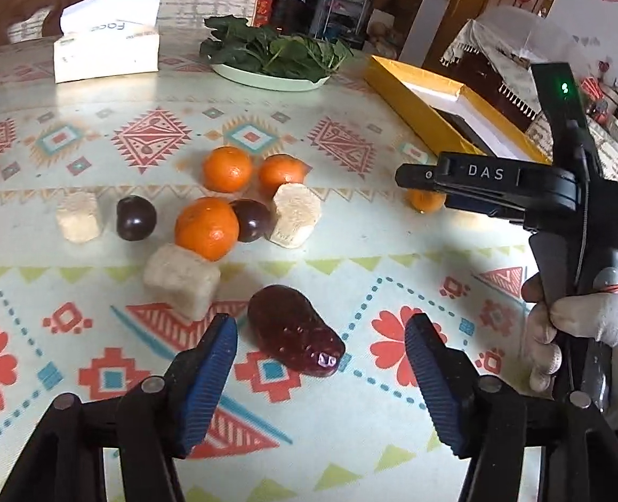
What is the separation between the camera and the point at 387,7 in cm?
287.9

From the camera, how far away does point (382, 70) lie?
427mm

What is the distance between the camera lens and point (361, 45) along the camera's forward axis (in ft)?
10.296

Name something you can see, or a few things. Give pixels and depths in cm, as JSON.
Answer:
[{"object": "patterned table", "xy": [323, 130], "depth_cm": 32.2}, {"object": "dark red sweet potato", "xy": [294, 330], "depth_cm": 14.1}]

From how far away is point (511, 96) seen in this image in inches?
47.29

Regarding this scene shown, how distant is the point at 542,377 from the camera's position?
0.150m

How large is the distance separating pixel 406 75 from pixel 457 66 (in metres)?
1.397

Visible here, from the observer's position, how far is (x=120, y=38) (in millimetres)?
274

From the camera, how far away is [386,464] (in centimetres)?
13.0

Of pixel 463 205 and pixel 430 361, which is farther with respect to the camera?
pixel 463 205

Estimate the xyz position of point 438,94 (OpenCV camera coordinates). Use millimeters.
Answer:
(246, -298, 539)

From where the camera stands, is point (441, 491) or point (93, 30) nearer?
point (441, 491)

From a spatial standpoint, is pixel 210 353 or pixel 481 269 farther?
pixel 481 269

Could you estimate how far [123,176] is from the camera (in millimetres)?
208

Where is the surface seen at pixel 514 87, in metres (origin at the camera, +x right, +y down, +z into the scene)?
(0.960, -0.756, 1.169)

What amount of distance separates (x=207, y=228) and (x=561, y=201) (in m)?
0.178

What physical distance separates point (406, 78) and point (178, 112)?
41.1 centimetres

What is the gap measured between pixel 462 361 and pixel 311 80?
1.179 ft
